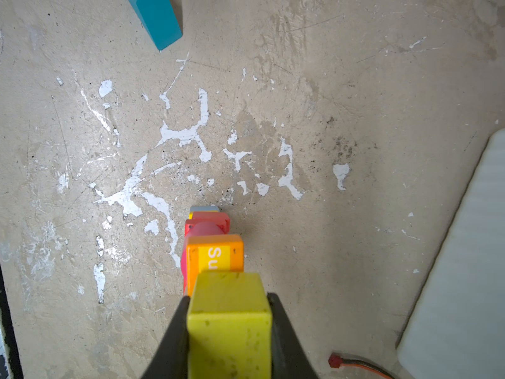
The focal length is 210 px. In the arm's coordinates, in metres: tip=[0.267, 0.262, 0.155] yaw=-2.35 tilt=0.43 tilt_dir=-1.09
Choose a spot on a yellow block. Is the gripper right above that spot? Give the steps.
Yellow block: at (228, 324)
Going straight down, the gripper lands at: (222, 309)
Error right in the picture ≈ -0.001 m
Error up in the picture ≈ 0.008 m, ignoring height (the point only appears below the landing spot because of the viewpoint)
Picture right, in the arm's axes = (cos(yaw), sin(yaw)) = (cos(-2.35), sin(-2.35)) = (-0.703, -0.711)
Picture up, in the arm's axes = (-sin(yaw), cos(yaw)) = (0.711, -0.703)
Move = error right · picture right + error up · picture up = -0.001 · (-0.703, -0.711) + 0.008 · (0.711, -0.703) = (0.006, -0.005) m
Goal = tip + move = (0.267, 0.262) + (0.006, -0.005) = (0.273, 0.257) m
Length of the move = √(0.006² + (-0.005)²) = 0.008 m
Lined up (within 0.02 m)? 0.008 < 0.02, so yes
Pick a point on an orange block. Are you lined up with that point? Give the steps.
Orange block: at (215, 254)
Going straight down, the gripper lands at: (222, 309)
Error right in the picture ≈ -0.001 m
Error up in the picture ≈ 0.020 m
Picture right, in the arm's axes = (cos(yaw), sin(yaw)) = (cos(-2.35), sin(-2.35)) = (-0.703, -0.711)
Picture up, in the arm's axes = (-sin(yaw), cos(yaw)) = (0.711, -0.703)
Move = error right · picture right + error up · picture up = -0.001 · (-0.703, -0.711) + 0.020 · (0.711, -0.703) = (0.015, -0.013) m
Goal = tip + move = (0.267, 0.262) + (0.015, -0.013) = (0.282, 0.249) m
Length of the move = √(0.015² + (-0.013)²) = 0.01985 m
Lined up (within 0.02 m)? 0.01985 < 0.02, so yes
